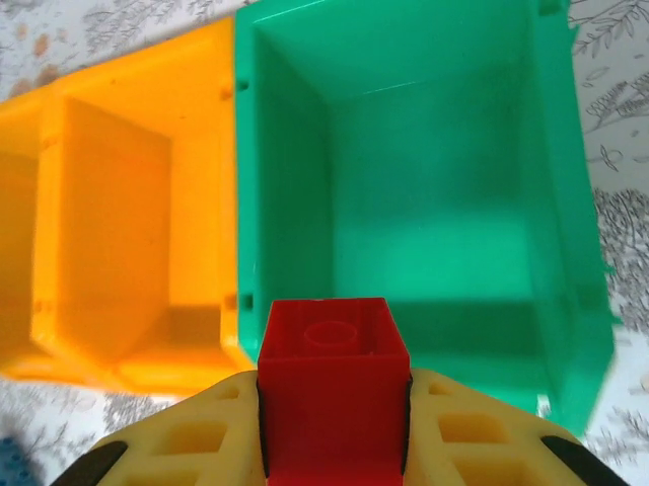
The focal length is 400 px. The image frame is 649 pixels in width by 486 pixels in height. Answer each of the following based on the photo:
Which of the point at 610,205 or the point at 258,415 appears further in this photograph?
the point at 610,205

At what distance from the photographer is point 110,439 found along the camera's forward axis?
2.51 inches

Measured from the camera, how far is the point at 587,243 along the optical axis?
11.4 cm

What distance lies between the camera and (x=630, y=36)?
0.176 metres

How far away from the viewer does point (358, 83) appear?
21.4cm

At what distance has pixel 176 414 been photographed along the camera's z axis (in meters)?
0.072

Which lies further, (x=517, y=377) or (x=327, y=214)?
(x=327, y=214)

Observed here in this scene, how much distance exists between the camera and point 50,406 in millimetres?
312

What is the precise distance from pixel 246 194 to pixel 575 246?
117mm

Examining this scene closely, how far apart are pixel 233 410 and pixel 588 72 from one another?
0.680 ft

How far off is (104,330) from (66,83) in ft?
0.445

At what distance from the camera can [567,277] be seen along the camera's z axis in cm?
11.6

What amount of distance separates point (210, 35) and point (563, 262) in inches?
6.71

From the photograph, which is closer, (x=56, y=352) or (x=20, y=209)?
(x=56, y=352)

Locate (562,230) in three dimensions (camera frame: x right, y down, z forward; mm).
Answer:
(70, -4, 117)

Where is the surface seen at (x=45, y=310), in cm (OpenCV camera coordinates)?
(-14.3, 3.4, 19.8)

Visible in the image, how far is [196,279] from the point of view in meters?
0.257

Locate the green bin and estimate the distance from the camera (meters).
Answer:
(445, 203), 0.201 meters
